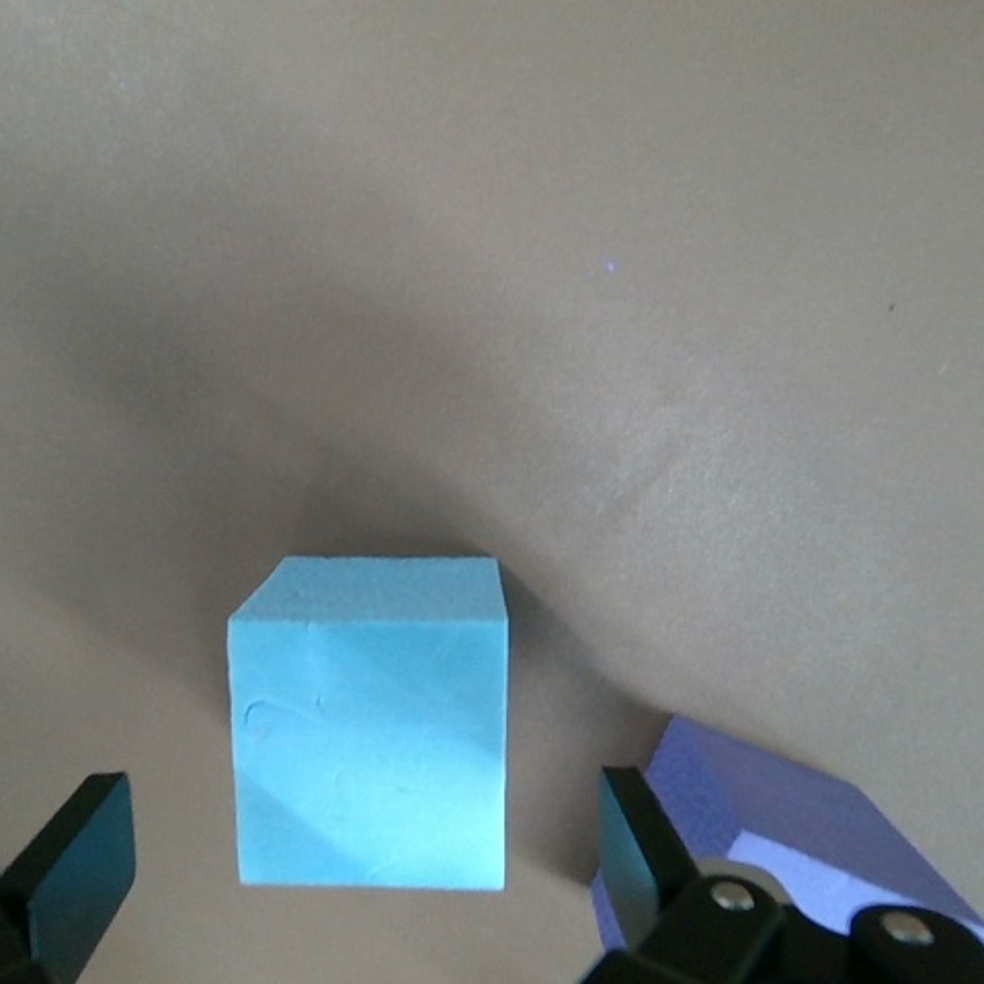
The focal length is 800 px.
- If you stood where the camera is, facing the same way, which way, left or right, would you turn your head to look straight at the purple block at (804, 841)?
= right
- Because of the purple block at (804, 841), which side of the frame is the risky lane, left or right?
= right
